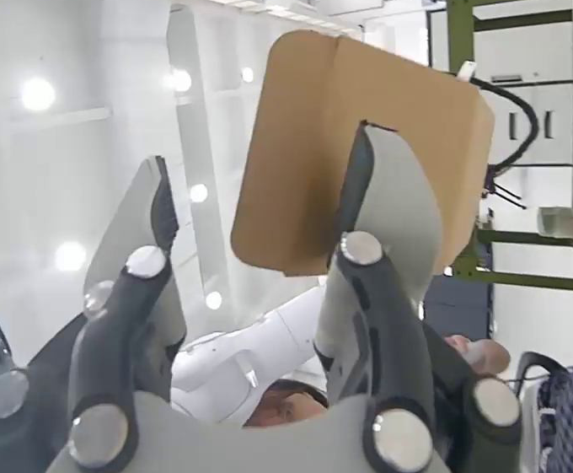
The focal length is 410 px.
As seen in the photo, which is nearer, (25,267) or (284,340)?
(284,340)

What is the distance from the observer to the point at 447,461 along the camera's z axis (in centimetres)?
7.2

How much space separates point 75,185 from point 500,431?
4198 millimetres

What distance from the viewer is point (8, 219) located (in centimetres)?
327.2

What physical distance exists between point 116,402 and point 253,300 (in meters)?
5.643

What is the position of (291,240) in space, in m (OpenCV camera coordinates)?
(0.001, 0.001, 0.133)

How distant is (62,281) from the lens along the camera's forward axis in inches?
144.88

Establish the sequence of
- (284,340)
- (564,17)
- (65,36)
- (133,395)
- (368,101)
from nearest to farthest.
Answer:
(133,395) → (368,101) → (284,340) → (564,17) → (65,36)

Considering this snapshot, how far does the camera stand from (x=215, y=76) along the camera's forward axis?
4814 millimetres

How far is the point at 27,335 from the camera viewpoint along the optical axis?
3470mm

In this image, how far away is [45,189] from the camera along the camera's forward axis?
348.5 cm

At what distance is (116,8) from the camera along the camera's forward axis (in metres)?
3.741

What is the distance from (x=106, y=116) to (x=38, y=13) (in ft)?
3.655

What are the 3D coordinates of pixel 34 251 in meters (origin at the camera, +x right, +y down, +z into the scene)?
(-2.198, 0.138, 3.459)

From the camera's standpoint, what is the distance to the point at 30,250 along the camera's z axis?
11.274ft

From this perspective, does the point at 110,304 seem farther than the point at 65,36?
No

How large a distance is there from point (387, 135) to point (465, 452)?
0.228 ft

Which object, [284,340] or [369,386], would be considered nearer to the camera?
[369,386]

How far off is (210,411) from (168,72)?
4540mm

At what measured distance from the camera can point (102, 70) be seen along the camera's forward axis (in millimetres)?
3770

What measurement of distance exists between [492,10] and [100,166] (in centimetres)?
382.1

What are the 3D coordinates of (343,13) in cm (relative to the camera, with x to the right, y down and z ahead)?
(91.7, -355.0, 589.6)

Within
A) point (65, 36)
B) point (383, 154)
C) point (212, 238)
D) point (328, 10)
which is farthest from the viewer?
point (328, 10)
